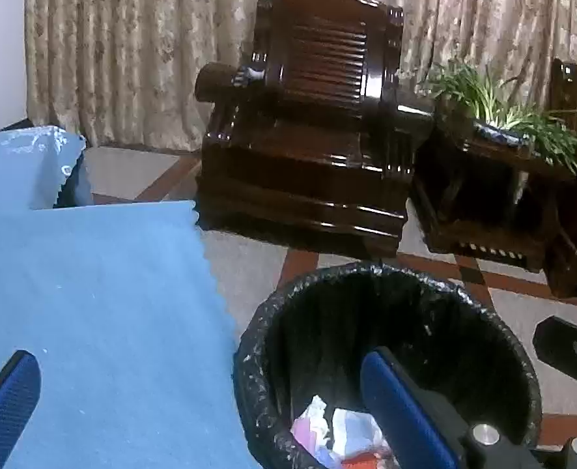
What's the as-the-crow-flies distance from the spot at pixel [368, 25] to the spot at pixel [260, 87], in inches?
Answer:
24.4
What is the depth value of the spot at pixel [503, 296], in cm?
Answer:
143.0
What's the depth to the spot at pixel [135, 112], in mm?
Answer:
2181
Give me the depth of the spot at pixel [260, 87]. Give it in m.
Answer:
1.774
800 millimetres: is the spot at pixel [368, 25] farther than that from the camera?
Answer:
yes
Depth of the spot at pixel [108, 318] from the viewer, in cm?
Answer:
41.1
